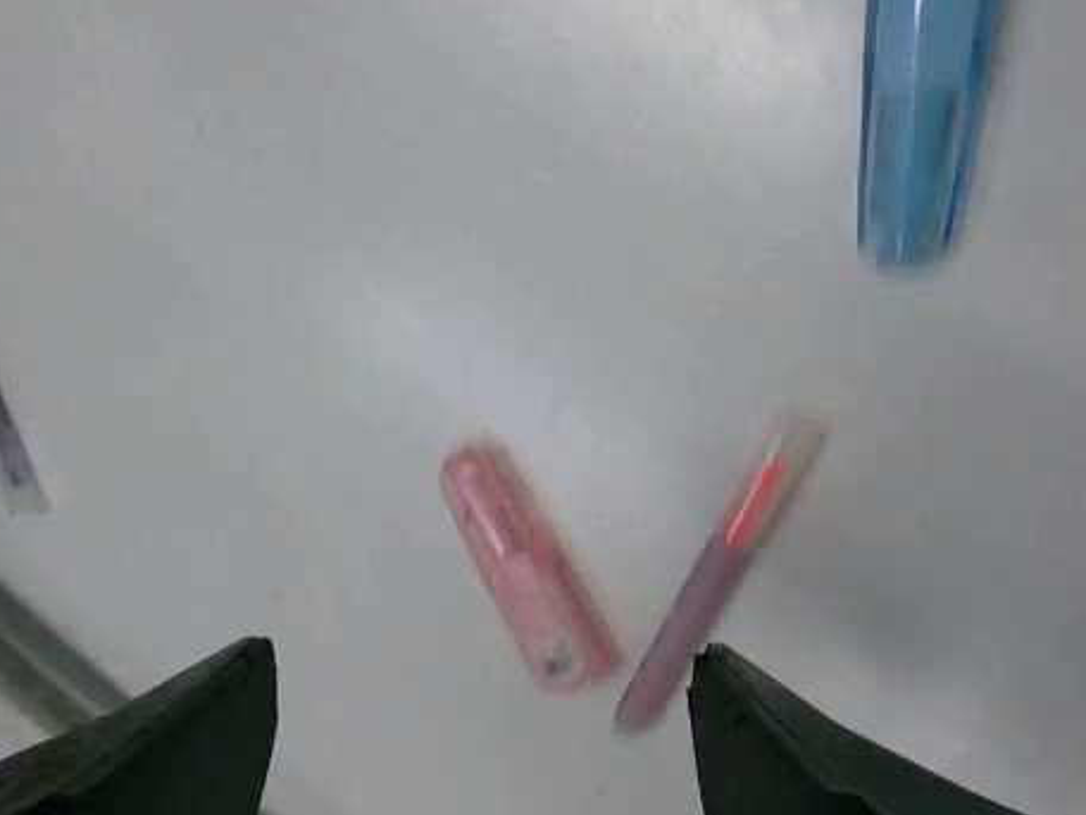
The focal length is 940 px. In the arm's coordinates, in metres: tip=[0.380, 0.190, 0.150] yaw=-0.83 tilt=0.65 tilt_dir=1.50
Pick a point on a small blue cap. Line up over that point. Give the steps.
Small blue cap: at (932, 25)
Going straight down, the gripper lands at: (728, 432)
Offset right in the image ≈ 0.037 m
Offset up in the image ≈ 0.099 m
Image right, in the arm's axes = (cos(yaw), sin(yaw)) = (cos(-0.83), sin(-0.83)) = (0.675, -0.738)
Image up, in the arm's axes = (-sin(yaw), cos(yaw)) = (0.738, 0.675)
Move = offset right * image right + offset up * image up = 0.037 * (0.675, -0.738) + 0.099 * (0.738, 0.675) = (0.098, 0.040) m
Goal = tip + move = (0.380, 0.190) + (0.098, 0.040) = (0.478, 0.230) m
Distance to move = sqrt(0.098^2 + 0.040^2) = 0.106 m
Lined up to begin with (within 0.02 m)? 0.106 >= 0.02, so no
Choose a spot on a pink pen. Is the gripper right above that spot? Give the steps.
Pink pen: at (746, 523)
Going straight down, the gripper lands at: (728, 432)
Offset right in the image ≈ 0.009 m
Offset up in the image ≈ -0.023 m
Image right, in the arm's axes = (cos(yaw), sin(yaw)) = (cos(-0.83), sin(-0.83)) = (0.675, -0.738)
Image up, in the arm's axes = (-sin(yaw), cos(yaw)) = (0.738, 0.675)
Move = offset right * image right + offset up * image up = 0.009 * (0.675, -0.738) + (-0.023) * (0.738, 0.675) = (-0.011, -0.022) m
Goal = tip + move = (0.380, 0.190) + (-0.011, -0.022) = (0.369, 0.168) m
Distance to move = sqrt((-0.011)^2 + (-0.022)^2) = 0.025 m
Lined up (within 0.02 m)? 0.025 >= 0.02, so no
